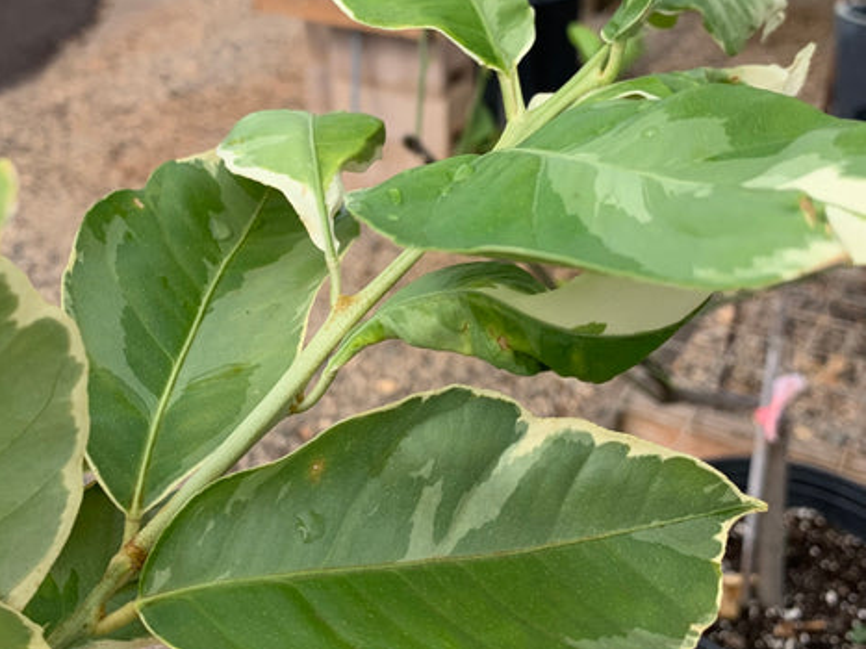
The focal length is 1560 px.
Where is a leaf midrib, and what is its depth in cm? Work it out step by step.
Pixel: (444, 562)
Edge pixels: (138, 601), (738, 512)
Span in the image = √((738 − 138)² + (601 − 512)²) = 607 px
True span ≈ 10.6 cm
Depth = focal length × true span / span in the image = 1560 × 10.6 / 607 = 27.2 cm
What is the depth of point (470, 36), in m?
0.328
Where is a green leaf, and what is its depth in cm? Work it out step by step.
Pixel: (445, 546)
Edge pixels: (145, 568), (751, 507)
Span in the image = √((751 − 145)² + (568 − 507)²) = 609 px
True span ≈ 10.9 cm
Depth = focal length × true span / span in the image = 1560 × 10.9 / 609 = 27.9 cm
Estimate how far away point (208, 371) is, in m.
0.315
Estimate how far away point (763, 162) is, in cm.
23.9
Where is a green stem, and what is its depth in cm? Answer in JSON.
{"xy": [232, 449], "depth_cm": 28.5}
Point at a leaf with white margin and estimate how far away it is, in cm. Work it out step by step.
Pixel: (533, 321)
Edge pixels: (362, 325), (688, 318)
Span in the image = √((688 − 362)² + (325 − 318)²) = 326 px
True span ≈ 5.7 cm
Depth = focal length × true span / span in the image = 1560 × 5.7 / 326 = 27.3 cm
